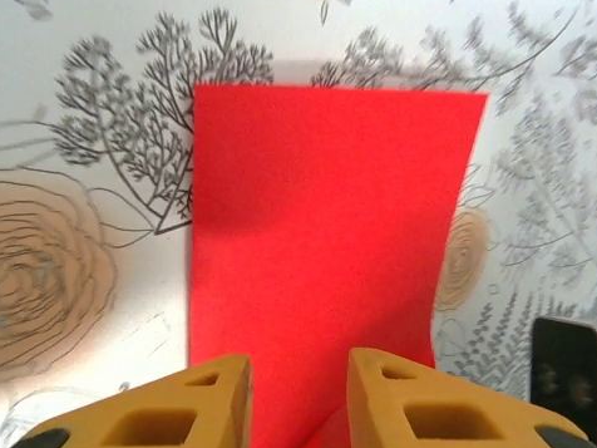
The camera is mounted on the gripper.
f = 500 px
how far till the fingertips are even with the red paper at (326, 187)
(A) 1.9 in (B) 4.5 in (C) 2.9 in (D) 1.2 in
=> A
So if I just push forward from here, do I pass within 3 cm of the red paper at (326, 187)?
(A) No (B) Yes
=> B
